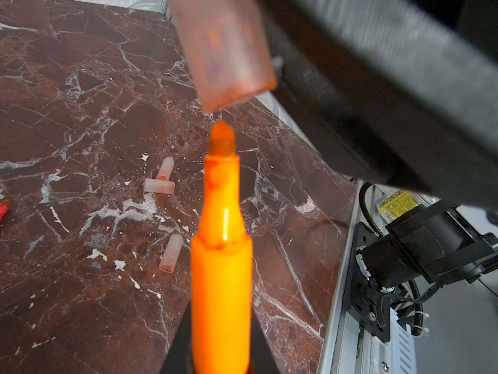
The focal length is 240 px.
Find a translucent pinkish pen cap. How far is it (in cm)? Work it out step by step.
Location: (172, 249)
Opposite edges: (165, 271), (178, 234)
Size in pixels = √((178 - 165)² + (271 - 234)²) = 39 px
Physical size ≈ 4.1 cm
Depth = focal length · physical size / size in pixels = 240 · 4.1 / 39 = 25.2 cm
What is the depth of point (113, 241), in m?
0.24
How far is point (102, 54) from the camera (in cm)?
42.4
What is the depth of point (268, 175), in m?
0.43
